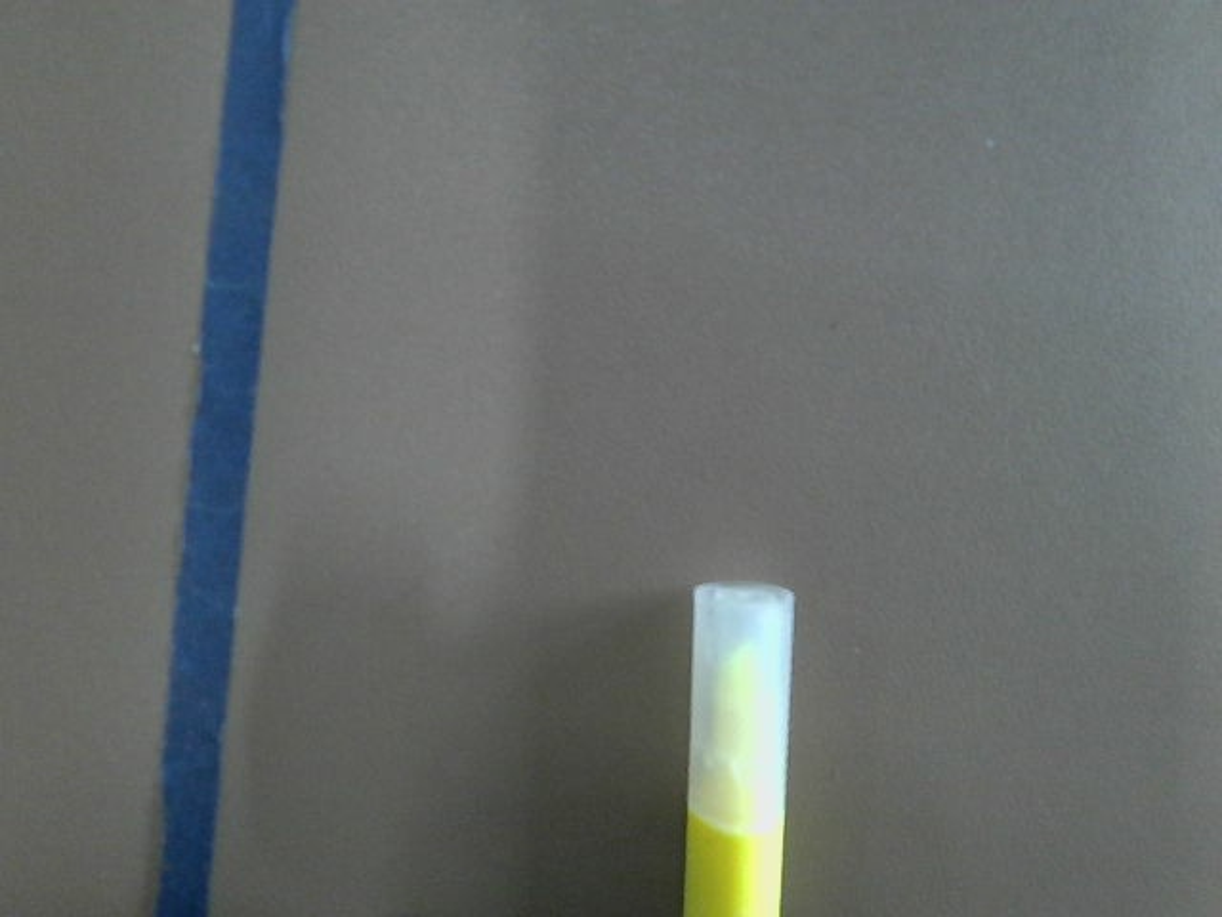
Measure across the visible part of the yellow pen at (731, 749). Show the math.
Physical size ≈ 1.6 cm
Endpoints: (690, 748), (786, 751)
Size in pixels = √((786 − 690)² + (751 − 748)²) = 96 px
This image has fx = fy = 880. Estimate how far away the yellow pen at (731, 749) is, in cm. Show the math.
Distance = focal length × physical size ÷ size in pixels = 880 × 1.6 ÷ 96 = 14.7 cm
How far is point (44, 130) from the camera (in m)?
0.141
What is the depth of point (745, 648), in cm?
14.0
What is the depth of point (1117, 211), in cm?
14.4
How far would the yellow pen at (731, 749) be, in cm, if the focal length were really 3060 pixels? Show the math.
Distance = focal length × physical size ÷ size in pixels = 3060 × 1.6 ÷ 96 = 51.0 cm
